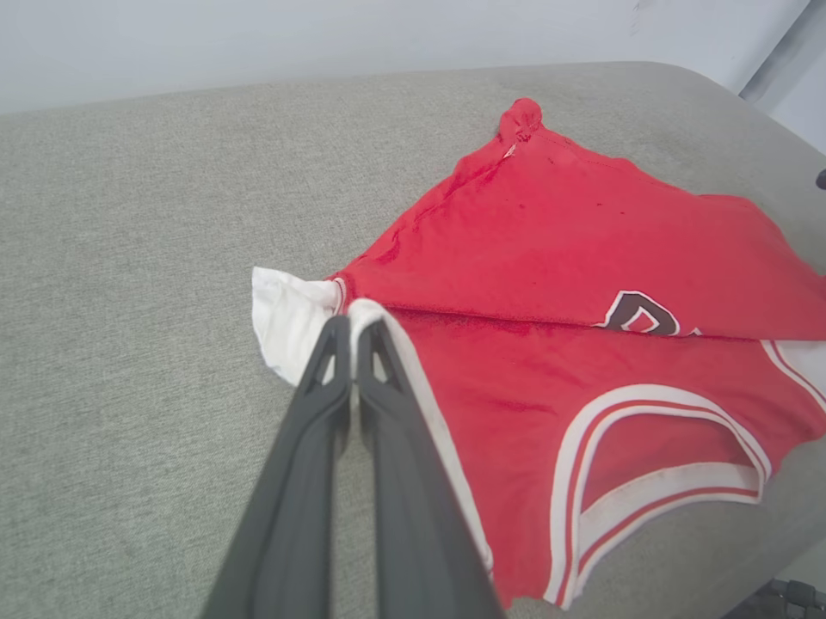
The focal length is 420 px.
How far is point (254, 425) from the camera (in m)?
0.209
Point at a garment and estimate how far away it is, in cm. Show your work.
Pixel: (636, 340)
Endpoints: (453, 174), (762, 487)
Size in the image = sqrt((762 - 453)^2 + (487 - 174)^2) = 440 px
Physical size ≈ 27.9 cm
Distance = focal length * physical size / size in the image = 420 * 27.9 / 440 = 26.6 cm
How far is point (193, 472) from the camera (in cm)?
19.5
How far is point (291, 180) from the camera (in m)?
0.315
